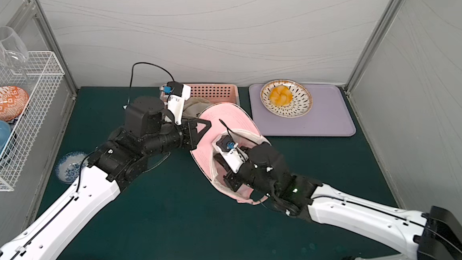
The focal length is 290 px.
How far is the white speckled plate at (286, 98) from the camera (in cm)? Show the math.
Endpoints: (260, 98), (311, 98)
Actual size ≈ 20.1 cm
Size in the image = 311 - 260 = 51 px
Depth = focal length × actual size / size in the image = 290 × 20.1 / 51 = 114.3 cm
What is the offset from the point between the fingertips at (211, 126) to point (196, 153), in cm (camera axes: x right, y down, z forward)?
-3.5, 6.2, -2.6
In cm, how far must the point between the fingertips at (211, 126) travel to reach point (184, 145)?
10.1
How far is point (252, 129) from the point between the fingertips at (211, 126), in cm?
10.7
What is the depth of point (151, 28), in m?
1.06
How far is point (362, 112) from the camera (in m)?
1.21
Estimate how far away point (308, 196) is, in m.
0.57
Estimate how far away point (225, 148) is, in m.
0.66
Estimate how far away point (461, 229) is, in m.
0.46
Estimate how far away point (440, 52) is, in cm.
81.3
